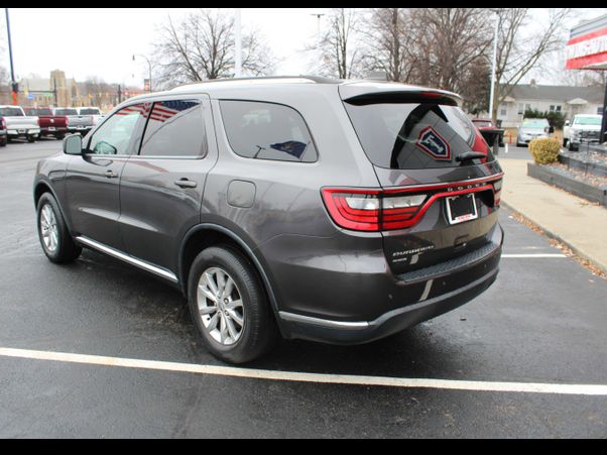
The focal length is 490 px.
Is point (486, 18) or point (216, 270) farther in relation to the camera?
point (486, 18)

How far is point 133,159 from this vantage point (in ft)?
13.2

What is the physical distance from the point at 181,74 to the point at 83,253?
42402mm

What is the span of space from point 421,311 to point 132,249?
2.47 metres

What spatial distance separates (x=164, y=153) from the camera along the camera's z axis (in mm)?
3778

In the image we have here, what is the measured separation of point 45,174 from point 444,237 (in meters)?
4.34

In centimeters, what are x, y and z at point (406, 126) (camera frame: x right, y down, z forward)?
(63, -61, 298)

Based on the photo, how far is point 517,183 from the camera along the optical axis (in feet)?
41.0

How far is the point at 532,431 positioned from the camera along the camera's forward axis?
2.69 meters

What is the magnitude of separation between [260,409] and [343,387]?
21.9 inches

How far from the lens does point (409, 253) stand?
276 cm

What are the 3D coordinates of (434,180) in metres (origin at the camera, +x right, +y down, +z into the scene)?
(0.75, -0.27, 2.84)

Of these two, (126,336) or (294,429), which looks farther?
(126,336)

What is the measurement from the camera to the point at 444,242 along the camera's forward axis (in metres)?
2.95

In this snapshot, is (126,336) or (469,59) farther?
(469,59)

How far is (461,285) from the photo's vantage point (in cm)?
312

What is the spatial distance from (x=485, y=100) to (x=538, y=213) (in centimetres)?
4577

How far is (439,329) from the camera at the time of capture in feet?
13.1

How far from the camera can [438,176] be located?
9.47 ft

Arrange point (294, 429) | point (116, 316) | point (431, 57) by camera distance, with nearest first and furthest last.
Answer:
1. point (294, 429)
2. point (116, 316)
3. point (431, 57)

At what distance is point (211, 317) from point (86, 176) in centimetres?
208

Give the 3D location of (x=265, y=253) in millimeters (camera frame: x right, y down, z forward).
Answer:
(-223, 154, 2892)

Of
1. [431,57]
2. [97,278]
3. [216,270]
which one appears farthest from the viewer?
[431,57]
